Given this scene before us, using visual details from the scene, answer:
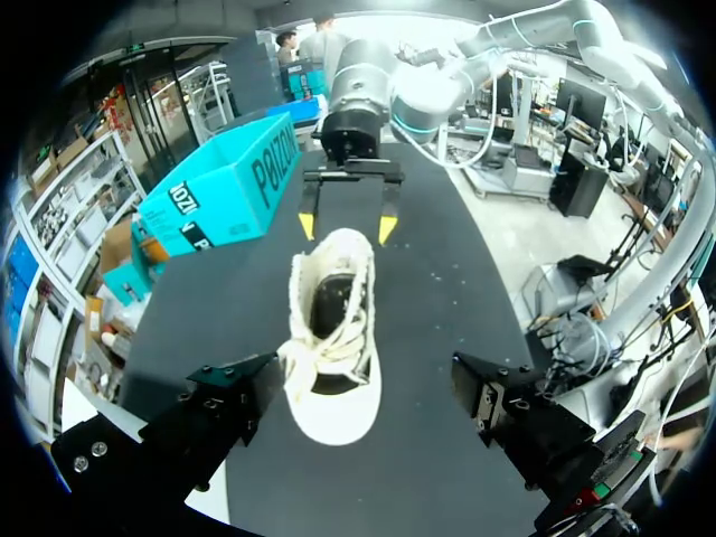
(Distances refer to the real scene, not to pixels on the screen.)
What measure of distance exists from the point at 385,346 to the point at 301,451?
158 mm

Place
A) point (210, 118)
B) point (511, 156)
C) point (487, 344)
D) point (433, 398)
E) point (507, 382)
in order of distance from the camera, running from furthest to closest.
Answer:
1. point (210, 118)
2. point (511, 156)
3. point (487, 344)
4. point (433, 398)
5. point (507, 382)

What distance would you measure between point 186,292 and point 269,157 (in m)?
0.322

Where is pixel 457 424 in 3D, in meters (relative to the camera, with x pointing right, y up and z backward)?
(0.099, -0.159, -0.202)

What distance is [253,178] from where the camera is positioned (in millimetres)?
370

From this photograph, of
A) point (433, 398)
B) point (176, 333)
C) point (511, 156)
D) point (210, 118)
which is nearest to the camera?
point (433, 398)

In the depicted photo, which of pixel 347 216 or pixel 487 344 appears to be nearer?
pixel 487 344

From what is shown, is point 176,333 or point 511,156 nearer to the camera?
point 176,333

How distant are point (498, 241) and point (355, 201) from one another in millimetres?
1320

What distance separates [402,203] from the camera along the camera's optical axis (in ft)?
1.464

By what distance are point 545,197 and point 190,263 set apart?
97.24 inches

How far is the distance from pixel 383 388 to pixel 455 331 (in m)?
0.113

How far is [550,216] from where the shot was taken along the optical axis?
1.561 m

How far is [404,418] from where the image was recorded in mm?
213

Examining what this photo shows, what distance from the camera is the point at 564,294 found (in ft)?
2.417

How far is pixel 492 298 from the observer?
11.68 inches

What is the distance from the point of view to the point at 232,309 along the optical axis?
0.317 metres

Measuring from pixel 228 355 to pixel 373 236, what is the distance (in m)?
0.288

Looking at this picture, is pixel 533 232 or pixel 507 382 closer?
pixel 507 382

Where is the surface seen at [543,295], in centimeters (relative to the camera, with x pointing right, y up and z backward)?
(76.0, -8.8, -79.6)

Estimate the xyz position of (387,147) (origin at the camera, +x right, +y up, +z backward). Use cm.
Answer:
(7.1, 39.6, -65.3)

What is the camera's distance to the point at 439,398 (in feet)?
0.733

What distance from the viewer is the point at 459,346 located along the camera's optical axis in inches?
10.22
